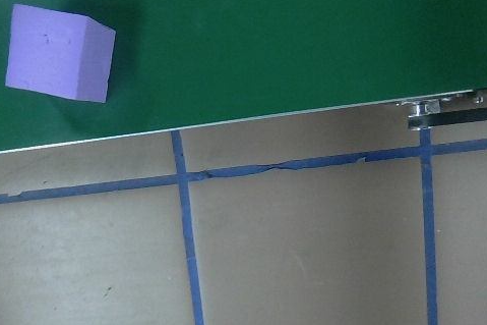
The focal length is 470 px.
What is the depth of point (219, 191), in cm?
48.2
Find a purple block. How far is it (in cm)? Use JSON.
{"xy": [60, 51], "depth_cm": 36.5}
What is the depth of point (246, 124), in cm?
46.9
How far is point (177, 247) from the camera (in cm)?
49.6
